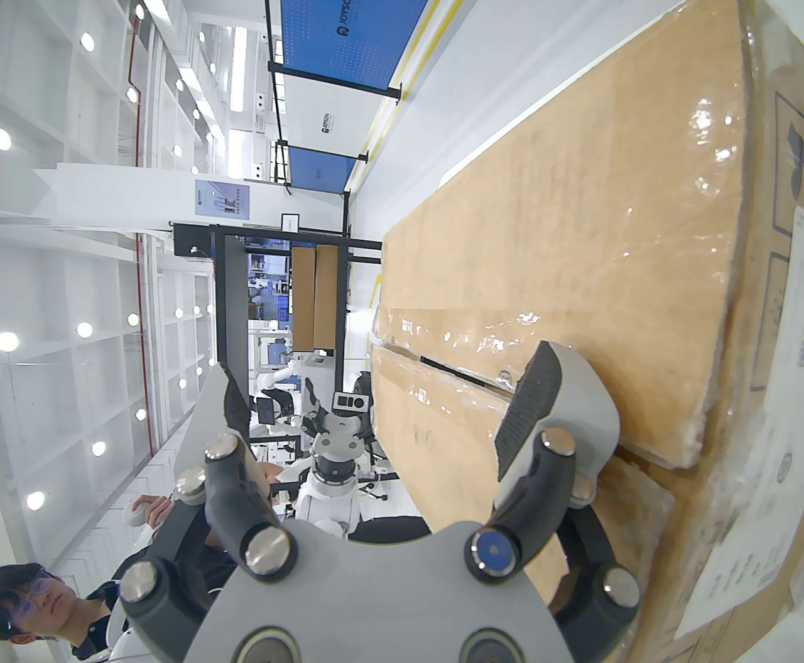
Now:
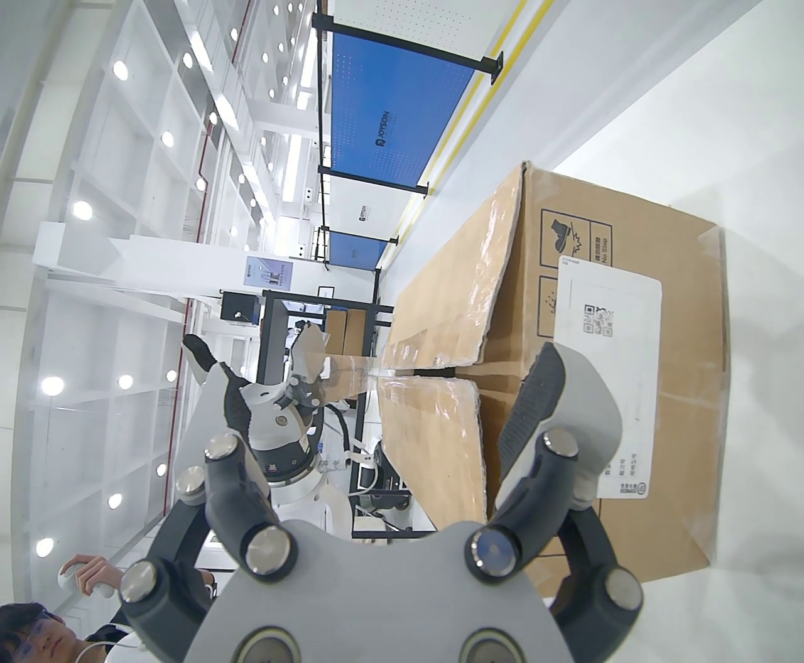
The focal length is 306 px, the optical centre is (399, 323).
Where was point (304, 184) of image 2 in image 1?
[255, 88]
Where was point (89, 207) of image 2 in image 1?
[7, 134]
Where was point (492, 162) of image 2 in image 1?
[480, 58]
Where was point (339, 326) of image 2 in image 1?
[308, 264]
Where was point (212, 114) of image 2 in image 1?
[138, 7]
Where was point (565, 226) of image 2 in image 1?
[801, 140]
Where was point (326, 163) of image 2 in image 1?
[279, 61]
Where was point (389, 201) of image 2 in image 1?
[356, 108]
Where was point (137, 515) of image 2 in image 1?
[124, 458]
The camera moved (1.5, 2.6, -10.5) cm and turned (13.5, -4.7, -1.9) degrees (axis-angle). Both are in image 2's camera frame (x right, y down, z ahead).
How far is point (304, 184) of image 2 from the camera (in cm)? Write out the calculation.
In image 1: (255, 88)
Lens distortion: too large to triangulate
Depth: about 509.2 cm
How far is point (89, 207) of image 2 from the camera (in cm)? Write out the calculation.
In image 1: (7, 134)
Lens distortion: too large to triangulate
Depth: about 288.3 cm
